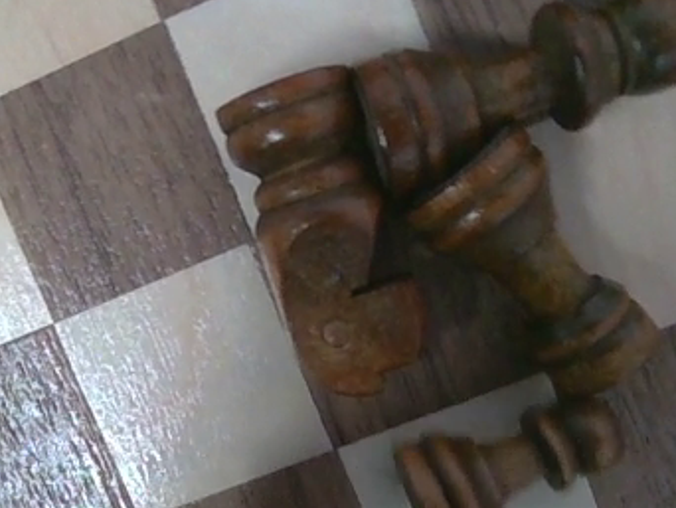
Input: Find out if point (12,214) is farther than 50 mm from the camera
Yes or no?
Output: Yes
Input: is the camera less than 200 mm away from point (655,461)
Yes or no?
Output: Yes
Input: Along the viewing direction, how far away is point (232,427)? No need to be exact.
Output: Around 105 mm.
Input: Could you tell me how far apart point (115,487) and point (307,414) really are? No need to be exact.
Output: Roughly 29 mm in a straight line.
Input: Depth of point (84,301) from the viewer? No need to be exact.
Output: Its depth is about 103 mm.
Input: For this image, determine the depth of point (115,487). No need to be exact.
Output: Depth: 105 mm.
